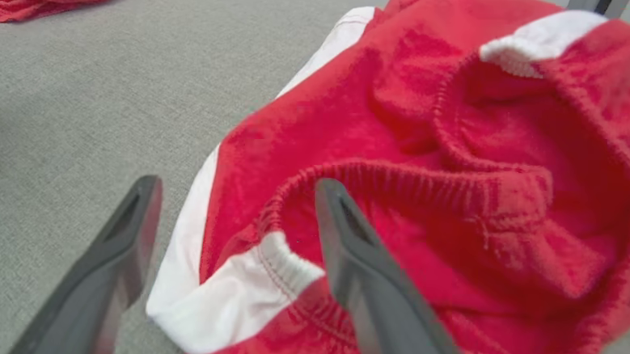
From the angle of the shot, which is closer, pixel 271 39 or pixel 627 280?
pixel 627 280

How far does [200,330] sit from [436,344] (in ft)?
0.300

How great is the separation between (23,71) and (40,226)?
6.25 inches

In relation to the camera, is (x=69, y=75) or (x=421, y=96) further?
(x=69, y=75)

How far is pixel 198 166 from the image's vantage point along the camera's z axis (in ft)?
0.671

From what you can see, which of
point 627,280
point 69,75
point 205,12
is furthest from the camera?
point 205,12

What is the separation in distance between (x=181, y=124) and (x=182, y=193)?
0.055 meters

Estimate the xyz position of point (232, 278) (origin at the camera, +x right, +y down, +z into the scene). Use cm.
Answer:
(-2.9, 3.6, 13.8)

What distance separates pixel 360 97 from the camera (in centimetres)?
18.3

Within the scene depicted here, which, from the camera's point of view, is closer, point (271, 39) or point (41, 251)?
point (41, 251)

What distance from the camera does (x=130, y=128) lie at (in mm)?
222

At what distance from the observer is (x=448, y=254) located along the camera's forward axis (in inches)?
5.87

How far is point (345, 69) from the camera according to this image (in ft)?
0.590

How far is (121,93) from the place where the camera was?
24.5 centimetres

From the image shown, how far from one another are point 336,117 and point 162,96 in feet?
0.421

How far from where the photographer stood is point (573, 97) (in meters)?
0.152

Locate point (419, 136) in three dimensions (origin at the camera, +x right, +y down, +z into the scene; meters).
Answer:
(0.042, -0.017, 0.174)

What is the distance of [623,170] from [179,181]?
0.177 meters

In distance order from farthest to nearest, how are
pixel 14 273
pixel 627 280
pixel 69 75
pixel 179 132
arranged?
pixel 69 75 > pixel 179 132 > pixel 14 273 > pixel 627 280

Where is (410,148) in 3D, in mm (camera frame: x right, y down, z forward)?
(39, -12, 175)

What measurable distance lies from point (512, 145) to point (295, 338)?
106 millimetres

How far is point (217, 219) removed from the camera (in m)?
0.153

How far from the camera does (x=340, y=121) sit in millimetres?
181
